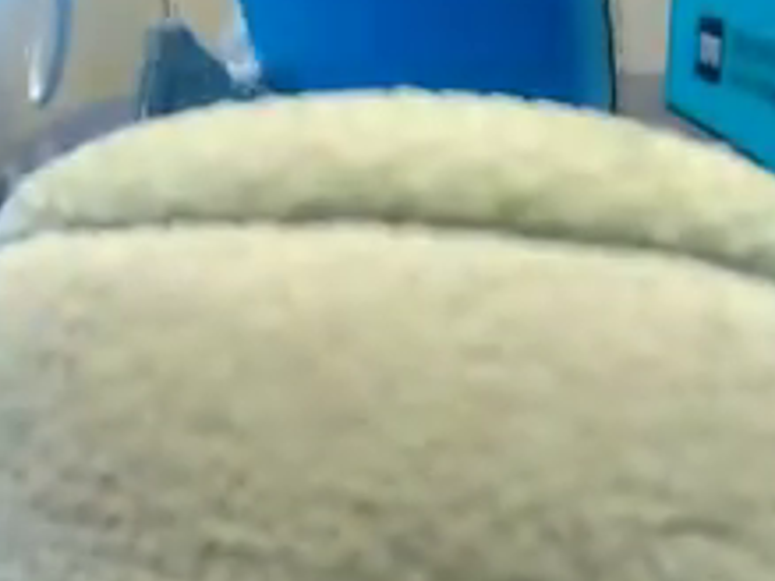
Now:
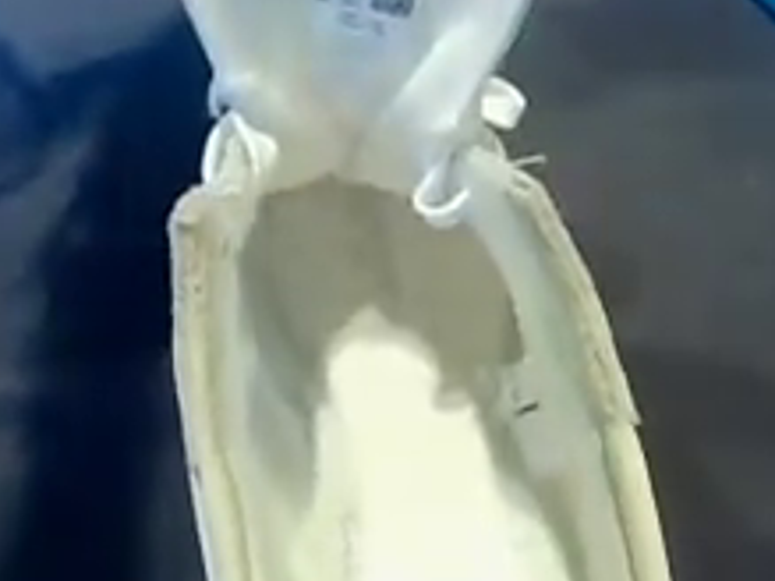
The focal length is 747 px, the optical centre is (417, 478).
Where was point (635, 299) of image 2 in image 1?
hidden
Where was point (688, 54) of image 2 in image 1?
hidden
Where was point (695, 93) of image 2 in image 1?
hidden
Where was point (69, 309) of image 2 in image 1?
hidden
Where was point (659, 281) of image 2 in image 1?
hidden
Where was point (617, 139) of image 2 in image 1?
hidden
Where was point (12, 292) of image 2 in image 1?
hidden
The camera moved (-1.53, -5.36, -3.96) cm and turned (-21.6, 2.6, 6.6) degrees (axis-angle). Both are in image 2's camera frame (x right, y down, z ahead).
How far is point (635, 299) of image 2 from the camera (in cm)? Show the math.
Same point in image 1: hidden, so can't triangulate
Estimated depth: about 24.6 cm
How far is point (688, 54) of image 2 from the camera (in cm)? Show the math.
Same point in image 1: hidden, so can't triangulate
Estimated depth: about 32.6 cm
